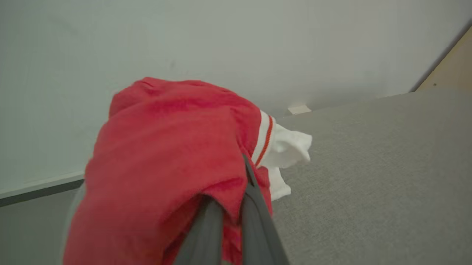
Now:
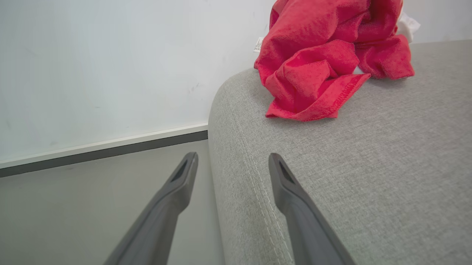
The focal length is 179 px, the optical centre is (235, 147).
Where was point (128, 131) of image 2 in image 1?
[43, 178]
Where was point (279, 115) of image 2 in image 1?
out of view
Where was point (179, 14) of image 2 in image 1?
[75, 51]
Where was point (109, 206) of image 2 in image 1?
out of view
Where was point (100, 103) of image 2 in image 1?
out of view
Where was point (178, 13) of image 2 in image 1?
[74, 51]
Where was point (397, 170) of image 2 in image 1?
out of view
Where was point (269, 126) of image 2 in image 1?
out of view
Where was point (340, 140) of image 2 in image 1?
out of view
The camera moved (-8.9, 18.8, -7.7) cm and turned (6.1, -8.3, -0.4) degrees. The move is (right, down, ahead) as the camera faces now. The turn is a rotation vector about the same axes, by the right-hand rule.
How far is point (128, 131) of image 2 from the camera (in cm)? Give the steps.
Match in image 1: (43, 178)
Lens distortion: too large to triangulate
Depth by eye ~ 59.9 cm
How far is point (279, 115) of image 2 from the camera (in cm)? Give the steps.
Match in image 1: out of view, so can't triangulate
Depth by eye ~ 17.2 cm
